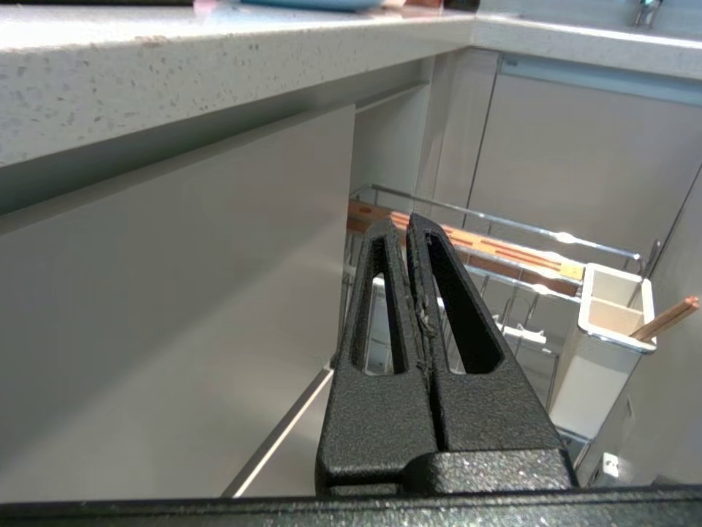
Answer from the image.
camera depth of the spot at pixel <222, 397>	40.0cm
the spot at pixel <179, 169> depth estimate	28.4cm
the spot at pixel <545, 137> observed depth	73.3cm
